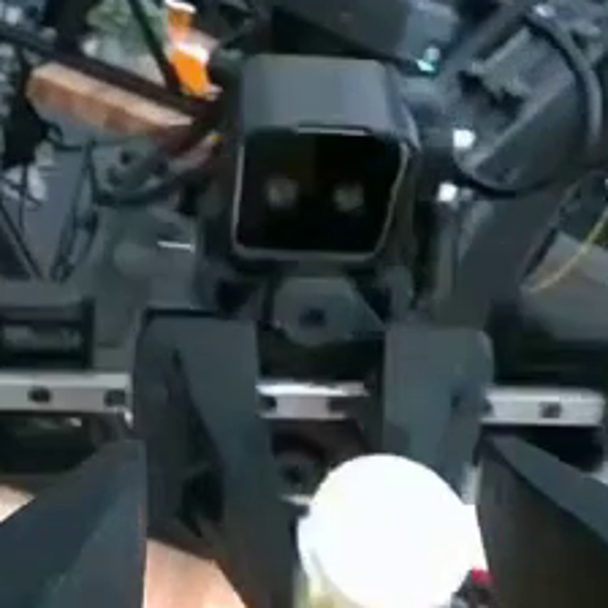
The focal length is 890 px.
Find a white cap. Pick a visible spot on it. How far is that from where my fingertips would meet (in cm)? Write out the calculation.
Where the fingertips would meet: pixel (332, 485), depth ≈ 10.9 cm
White cap: pixel (384, 530), depth ≈ 14.6 cm
Ahead = object depth − fingertip depth = 14.6 − 10.9 = 3.7 cm
Right of the fingertips ≈ 1.2 cm
Down from the fingertips ≈ 1.4 cm
Total distance = √(ahead² + right² + down²) = √(3.7² + 1.2² + 1.4²) = 4.1 cm
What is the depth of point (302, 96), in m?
0.217
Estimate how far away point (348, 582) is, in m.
0.141
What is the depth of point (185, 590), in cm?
57.7
